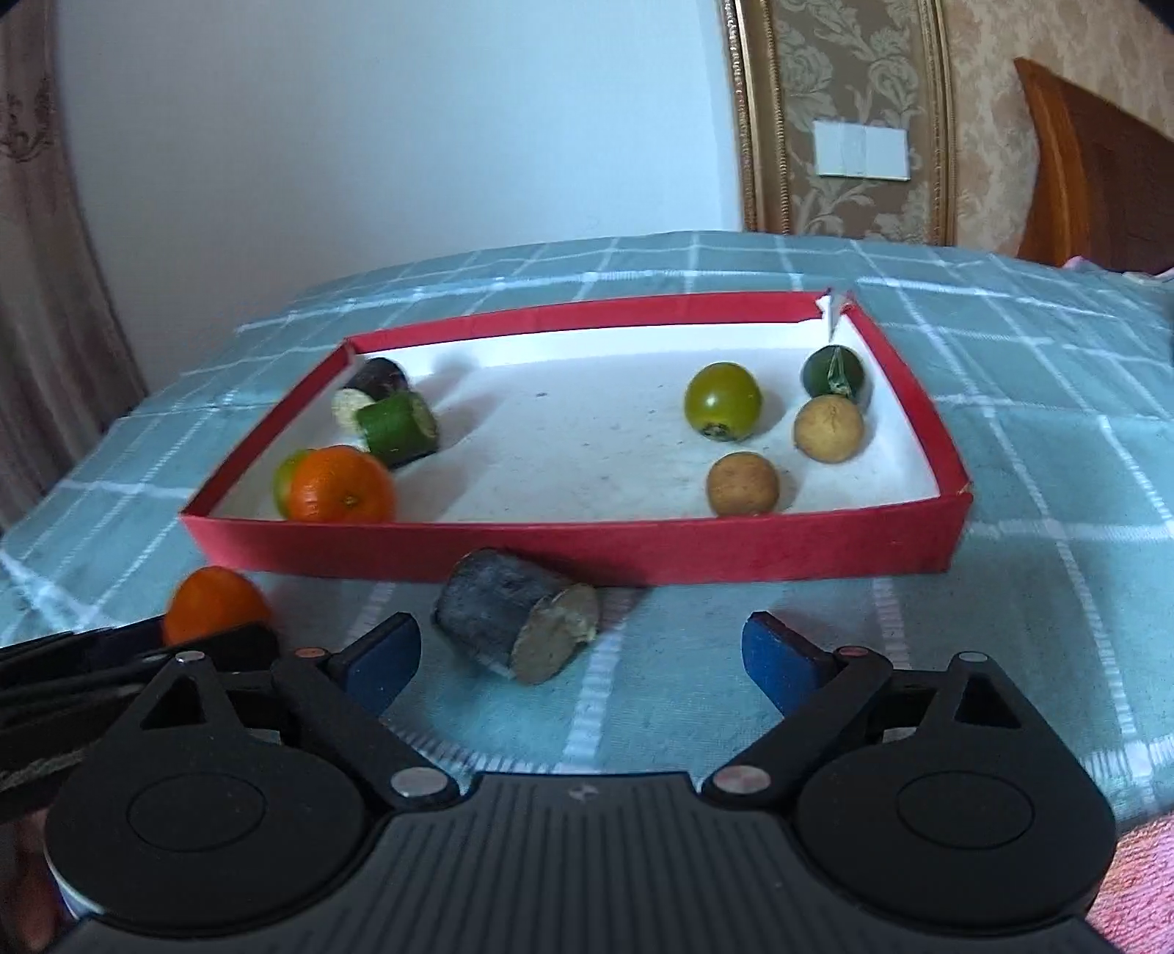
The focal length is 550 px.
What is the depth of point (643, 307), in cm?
30.8
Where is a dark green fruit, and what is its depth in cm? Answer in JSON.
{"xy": [837, 373], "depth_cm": 22.0}
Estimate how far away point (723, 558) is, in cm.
16.4
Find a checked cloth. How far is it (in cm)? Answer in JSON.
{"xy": [1027, 624], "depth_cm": 13.6}
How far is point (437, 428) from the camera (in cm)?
27.0
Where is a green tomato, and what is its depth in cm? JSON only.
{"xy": [723, 400], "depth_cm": 22.2}
